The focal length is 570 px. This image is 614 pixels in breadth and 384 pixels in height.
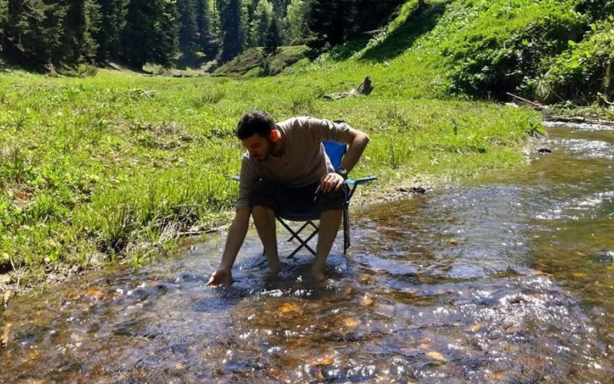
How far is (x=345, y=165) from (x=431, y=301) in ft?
4.63

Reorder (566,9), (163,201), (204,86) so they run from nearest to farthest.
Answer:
(163,201), (566,9), (204,86)

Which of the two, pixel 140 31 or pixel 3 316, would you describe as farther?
pixel 140 31

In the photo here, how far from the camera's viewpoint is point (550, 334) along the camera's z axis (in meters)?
3.69

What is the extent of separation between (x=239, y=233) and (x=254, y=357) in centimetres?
152

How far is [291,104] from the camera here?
16.7 meters

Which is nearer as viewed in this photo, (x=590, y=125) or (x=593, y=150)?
(x=593, y=150)

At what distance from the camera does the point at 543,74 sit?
19.3m

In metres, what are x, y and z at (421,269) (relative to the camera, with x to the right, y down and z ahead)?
(1.02, 0.69, 5.08)

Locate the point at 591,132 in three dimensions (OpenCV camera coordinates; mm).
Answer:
(6914, -1454, 13770)

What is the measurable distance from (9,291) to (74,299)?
583 millimetres

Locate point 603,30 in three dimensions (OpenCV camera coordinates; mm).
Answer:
(9777, -5328, 18663)

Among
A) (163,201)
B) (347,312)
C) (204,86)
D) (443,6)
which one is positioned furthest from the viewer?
(443,6)

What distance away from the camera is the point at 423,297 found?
14.3ft

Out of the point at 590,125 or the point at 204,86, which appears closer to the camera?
the point at 590,125

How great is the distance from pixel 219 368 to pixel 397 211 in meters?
4.47

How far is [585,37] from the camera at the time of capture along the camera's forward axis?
64.0ft

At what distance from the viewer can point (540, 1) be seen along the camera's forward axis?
76.1 feet

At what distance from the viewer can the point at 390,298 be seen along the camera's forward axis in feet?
14.4

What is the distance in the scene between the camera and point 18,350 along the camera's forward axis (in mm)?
3636

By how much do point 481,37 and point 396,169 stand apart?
1588cm

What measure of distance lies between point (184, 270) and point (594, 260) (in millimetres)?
3705

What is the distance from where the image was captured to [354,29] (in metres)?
40.3
